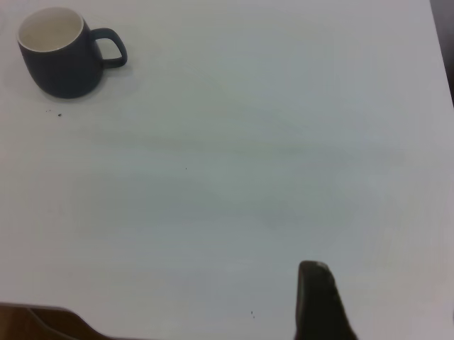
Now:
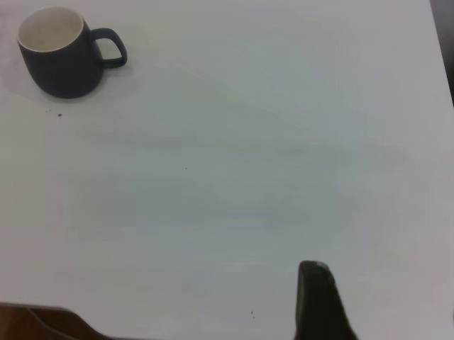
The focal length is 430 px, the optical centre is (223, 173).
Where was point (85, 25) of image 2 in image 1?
[85, 25]
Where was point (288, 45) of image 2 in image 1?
[288, 45]
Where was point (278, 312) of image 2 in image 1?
[277, 312]
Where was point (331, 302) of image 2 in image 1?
on the gripper
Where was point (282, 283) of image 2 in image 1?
[282, 283]
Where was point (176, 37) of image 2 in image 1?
[176, 37]
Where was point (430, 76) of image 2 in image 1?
[430, 77]
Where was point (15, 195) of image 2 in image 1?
[15, 195]
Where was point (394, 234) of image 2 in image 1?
[394, 235]
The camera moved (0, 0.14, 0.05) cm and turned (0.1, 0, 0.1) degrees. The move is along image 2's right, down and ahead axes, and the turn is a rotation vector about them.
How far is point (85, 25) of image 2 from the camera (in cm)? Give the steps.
Match in image 1: (85, 25)
Lens distortion: small
Without the rotation = (85, 25) rotated by (-0.1, 0, -0.1) degrees = (85, 26)
Shift in y = 26 - 25 = 1 px, too small to triangulate
Depth: about 51.3 cm
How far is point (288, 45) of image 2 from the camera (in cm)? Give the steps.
Match in image 1: (288, 45)
Lens distortion: small
Without the rotation = (288, 45) rotated by (-0.1, 0, -0.1) degrees = (288, 46)
Shift in y = 46 - 45 = 1 px, too small to triangulate
Depth: about 60.9 cm
